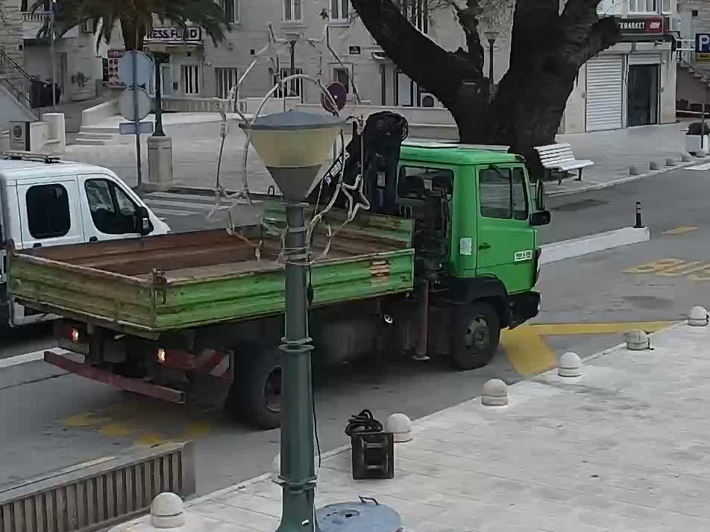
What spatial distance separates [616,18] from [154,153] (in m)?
10.8

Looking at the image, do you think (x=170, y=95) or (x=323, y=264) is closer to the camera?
(x=323, y=264)

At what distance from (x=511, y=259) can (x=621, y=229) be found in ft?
38.0

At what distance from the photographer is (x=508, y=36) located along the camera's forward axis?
51.4 m

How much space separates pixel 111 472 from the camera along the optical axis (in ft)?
33.6

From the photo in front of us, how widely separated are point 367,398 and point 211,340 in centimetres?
252

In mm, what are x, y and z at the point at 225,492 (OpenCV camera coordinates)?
(-987, 1728, 10929)

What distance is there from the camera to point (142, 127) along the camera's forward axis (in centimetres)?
3285

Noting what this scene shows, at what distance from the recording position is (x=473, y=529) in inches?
399

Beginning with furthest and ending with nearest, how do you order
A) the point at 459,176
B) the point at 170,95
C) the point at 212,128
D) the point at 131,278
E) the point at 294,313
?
1. the point at 170,95
2. the point at 212,128
3. the point at 459,176
4. the point at 131,278
5. the point at 294,313

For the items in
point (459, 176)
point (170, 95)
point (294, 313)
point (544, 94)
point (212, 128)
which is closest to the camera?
point (294, 313)

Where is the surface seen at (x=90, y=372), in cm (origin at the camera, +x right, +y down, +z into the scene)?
(-244, 98, 1316)

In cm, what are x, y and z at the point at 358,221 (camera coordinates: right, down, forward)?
(3, -46, 1492)

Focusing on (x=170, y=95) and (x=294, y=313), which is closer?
(x=294, y=313)

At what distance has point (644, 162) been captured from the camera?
41015mm

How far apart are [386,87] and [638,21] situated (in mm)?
9541

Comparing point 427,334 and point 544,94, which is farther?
point 544,94

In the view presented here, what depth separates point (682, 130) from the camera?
52.8 m

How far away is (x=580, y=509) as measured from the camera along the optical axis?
10.6 m

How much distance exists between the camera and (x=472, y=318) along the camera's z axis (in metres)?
15.6

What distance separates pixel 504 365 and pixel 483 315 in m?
0.87

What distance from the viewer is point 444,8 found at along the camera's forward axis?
4975 centimetres

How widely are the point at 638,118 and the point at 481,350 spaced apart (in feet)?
135
